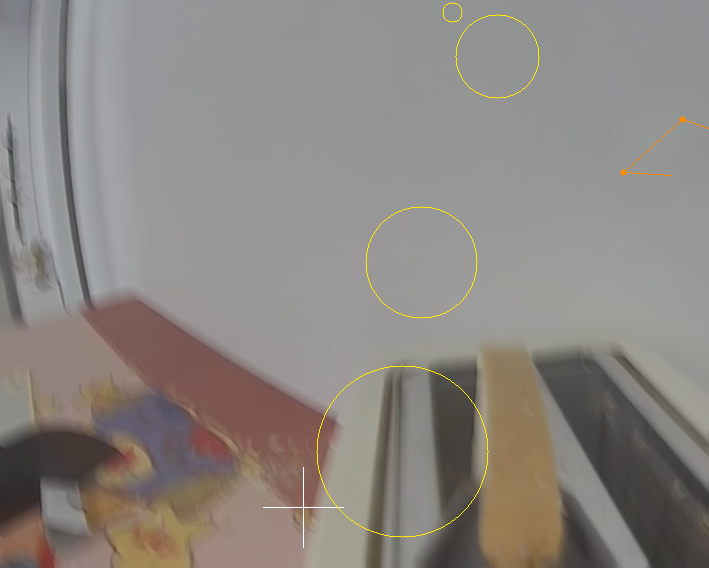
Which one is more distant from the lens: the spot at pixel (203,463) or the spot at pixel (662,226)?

the spot at pixel (203,463)

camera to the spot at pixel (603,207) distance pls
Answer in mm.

Approximately 219 mm.

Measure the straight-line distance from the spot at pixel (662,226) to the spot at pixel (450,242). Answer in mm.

The distance is about 147 mm.

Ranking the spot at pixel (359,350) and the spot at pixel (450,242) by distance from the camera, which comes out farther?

Farther: the spot at pixel (359,350)

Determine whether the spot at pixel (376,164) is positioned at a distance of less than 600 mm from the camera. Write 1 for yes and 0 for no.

1

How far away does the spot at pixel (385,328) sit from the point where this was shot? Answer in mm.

383 mm.

